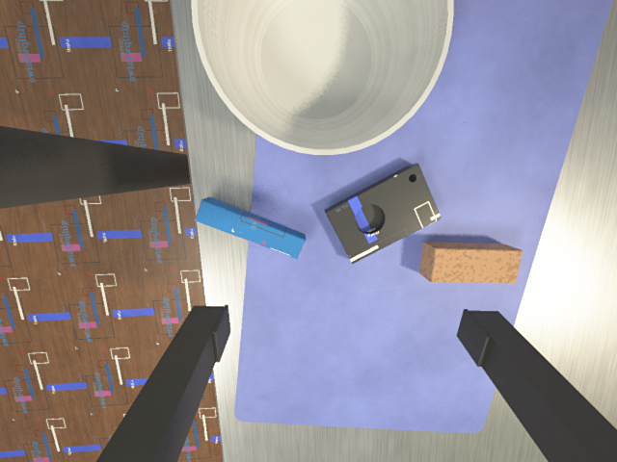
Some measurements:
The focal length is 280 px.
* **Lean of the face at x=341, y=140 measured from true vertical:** 24 deg
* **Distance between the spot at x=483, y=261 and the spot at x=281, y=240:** 161 mm
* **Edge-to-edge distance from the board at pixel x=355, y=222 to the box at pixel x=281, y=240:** 23 mm
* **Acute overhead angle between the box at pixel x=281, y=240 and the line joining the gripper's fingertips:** 21 deg
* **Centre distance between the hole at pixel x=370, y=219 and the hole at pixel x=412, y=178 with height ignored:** 45 mm
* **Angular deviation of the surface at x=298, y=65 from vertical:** 90 deg
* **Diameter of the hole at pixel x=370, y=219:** 24 mm
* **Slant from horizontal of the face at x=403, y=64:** 60 deg
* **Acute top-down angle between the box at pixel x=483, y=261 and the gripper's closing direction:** 1 deg
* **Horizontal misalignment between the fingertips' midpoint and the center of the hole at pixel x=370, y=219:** 47 mm
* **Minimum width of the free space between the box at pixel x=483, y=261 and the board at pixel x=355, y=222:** 16 mm
